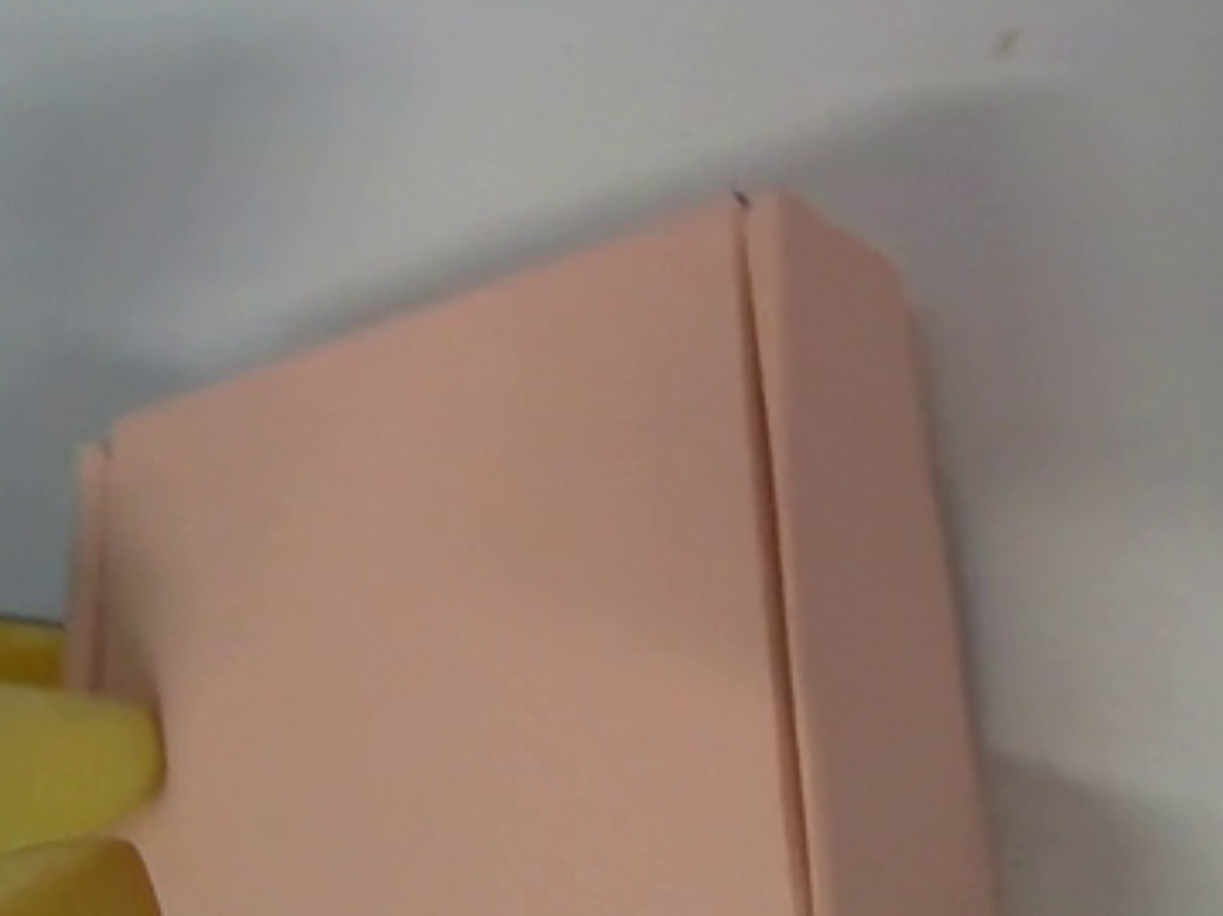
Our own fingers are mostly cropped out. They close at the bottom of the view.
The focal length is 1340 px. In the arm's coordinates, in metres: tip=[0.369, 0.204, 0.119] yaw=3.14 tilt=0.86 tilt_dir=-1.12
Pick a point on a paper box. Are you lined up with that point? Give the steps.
Paper box: pixel (459, 705)
Where the gripper would land if it went straight down: (1155, 848)
Error right in the image ≈ -0.083 m
Error up in the image ≈ 0.020 m
Image right, in the arm's axes = (cos(yaw), sin(yaw)) = (cos(3.14), sin(3.14)) = (-1.000, 0.002)
Image up, in the arm's axes = (-sin(yaw), cos(yaw)) = (-0.002, -1.000)
Move = error right × image right + error up × image up = -0.083 × (-1.000, 0.002) + 0.020 × (-0.002, -1.000) = (0.083, -0.020) m
New position = tip + move = (0.369, 0.204) + (0.083, -0.020) = (0.452, 0.184) m
Distance to move = √(0.083² + (-0.020)²) = 0.085 m
Lined up (within 0.02 m)? 0.085 ≥ 0.02, so no
